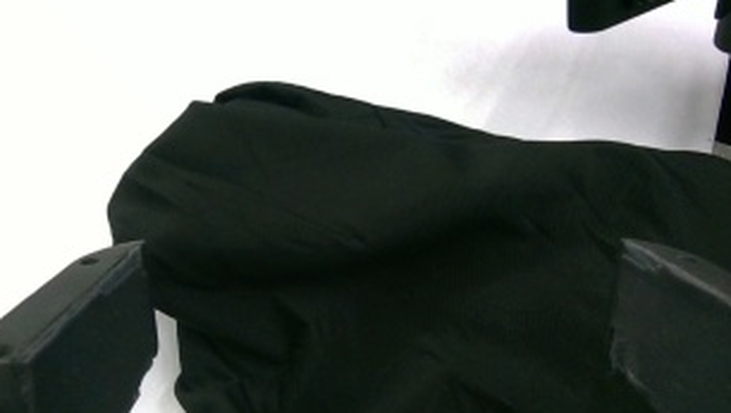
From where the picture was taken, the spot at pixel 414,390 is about 17.8cm away.
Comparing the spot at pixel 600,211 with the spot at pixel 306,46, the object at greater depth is the spot at pixel 306,46.
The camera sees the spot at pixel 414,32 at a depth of 34.9cm.
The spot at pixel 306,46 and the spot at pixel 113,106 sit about 12.0cm from each other.
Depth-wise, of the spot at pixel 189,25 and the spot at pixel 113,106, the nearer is the spot at pixel 113,106.
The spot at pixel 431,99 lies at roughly 30.4cm from the camera.
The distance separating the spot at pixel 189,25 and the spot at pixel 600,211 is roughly 26.1cm.
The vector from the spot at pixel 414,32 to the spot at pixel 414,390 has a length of 24.8cm.
